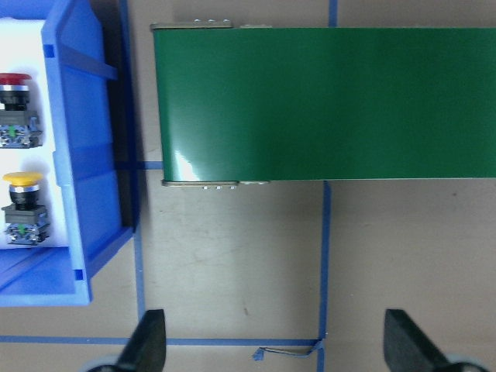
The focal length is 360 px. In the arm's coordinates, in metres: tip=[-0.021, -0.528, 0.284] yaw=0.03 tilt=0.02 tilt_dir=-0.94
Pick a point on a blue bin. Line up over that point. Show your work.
Blue bin: at (39, 277)
Going straight down, the gripper lands at: (258, 202)
Offset right in the picture ≈ -0.223 m
Offset up in the picture ≈ -0.053 m
Picture right, in the arm's axes = (cos(yaw), sin(yaw)) = (cos(0.03), sin(0.03)) = (1.000, 0.030)
Picture up, in the arm's axes = (-sin(yaw), cos(yaw)) = (-0.030, 1.000)
Move = offset right × picture right + offset up × picture up = -0.223 × (1.000, 0.030) + (-0.053) × (-0.030, 1.000) = (-0.221, -0.060) m
Target = tip + move = (-0.021, -0.528) + (-0.221, -0.060) = (-0.242, -0.588) m
Length of the move = √((-0.221)² + (-0.060)²) = 0.229 m
Lined up already (within 0.02 m)? 0.229 ≥ 0.02, so no
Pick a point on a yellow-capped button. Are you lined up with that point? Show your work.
Yellow-capped button: at (19, 178)
Going straight down, the gripper lands at: (258, 202)
Offset right in the picture ≈ -0.258 m
Offset up in the picture ≈ 0.042 m
Picture right, in the arm's axes = (cos(yaw), sin(yaw)) = (cos(0.03), sin(0.03)) = (1.000, 0.030)
Picture up, in the arm's axes = (-sin(yaw), cos(yaw)) = (-0.030, 1.000)
Move = offset right × picture right + offset up × picture up = -0.258 × (1.000, 0.030) + 0.042 × (-0.030, 1.000) = (-0.259, 0.034) m
Target = tip + move = (-0.021, -0.528) + (-0.259, 0.034) = (-0.280, -0.494) m
Length of the move = √((-0.259)² + 0.034²) = 0.261 m
Lined up (within 0.02 m)? 0.261 ≥ 0.02, so no
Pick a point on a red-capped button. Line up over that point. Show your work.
Red-capped button: at (8, 77)
Going straight down, the gripper lands at: (258, 202)
Offset right in the picture ≈ -0.253 m
Offset up in the picture ≈ 0.146 m
Picture right, in the arm's axes = (cos(yaw), sin(yaw)) = (cos(0.03), sin(0.03)) = (1.000, 0.030)
Picture up, in the arm's axes = (-sin(yaw), cos(yaw)) = (-0.030, 1.000)
Move = offset right × picture right + offset up × picture up = -0.253 × (1.000, 0.030) + 0.146 × (-0.030, 1.000) = (-0.257, 0.138) m
Target = tip + move = (-0.021, -0.528) + (-0.257, 0.138) = (-0.278, -0.390) m
Length of the move = √((-0.257)² + 0.138²) = 0.292 m
Lined up already (within 0.02 m)? 0.292 ≥ 0.02, so no
